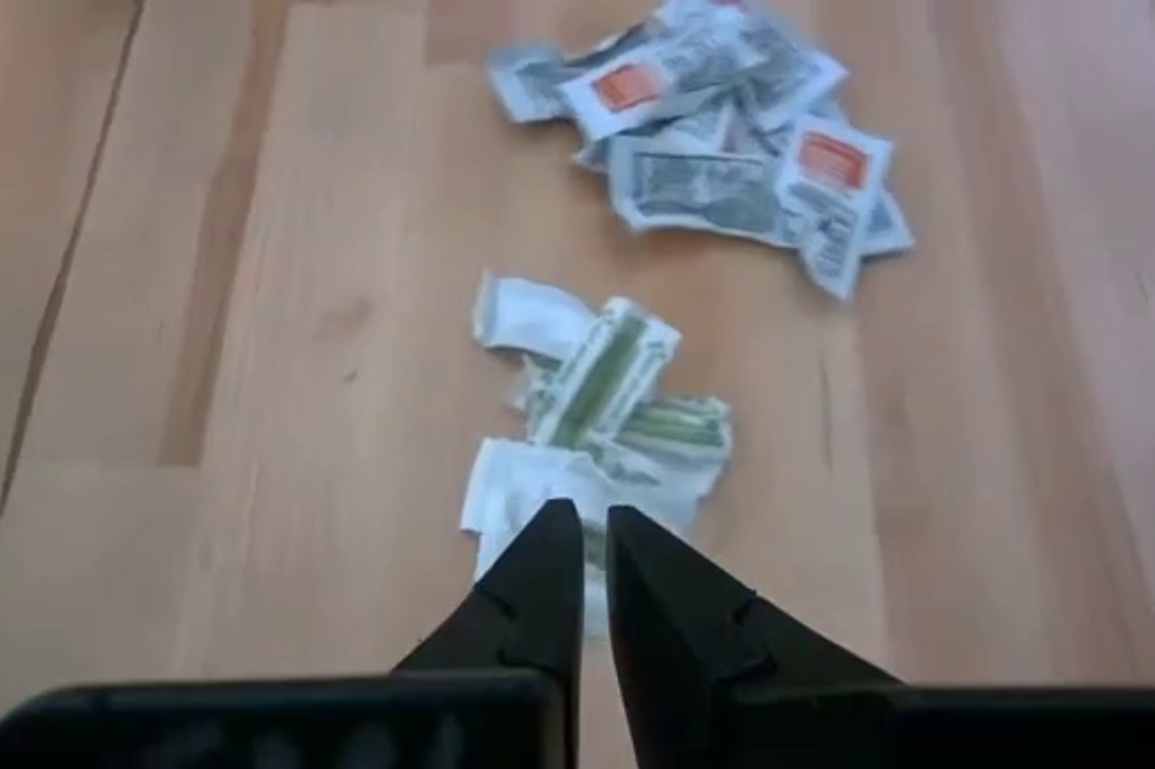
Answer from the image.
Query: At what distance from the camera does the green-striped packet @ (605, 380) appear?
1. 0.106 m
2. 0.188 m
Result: 2
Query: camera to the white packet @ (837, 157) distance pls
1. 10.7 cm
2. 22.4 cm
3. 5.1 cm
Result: 2
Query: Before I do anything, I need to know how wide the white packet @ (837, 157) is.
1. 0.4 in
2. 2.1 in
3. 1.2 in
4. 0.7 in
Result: 3
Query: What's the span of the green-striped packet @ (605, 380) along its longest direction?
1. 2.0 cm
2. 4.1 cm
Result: 2
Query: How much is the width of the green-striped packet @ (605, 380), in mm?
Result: 21 mm
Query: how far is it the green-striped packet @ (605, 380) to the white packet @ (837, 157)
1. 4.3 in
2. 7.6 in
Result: 1
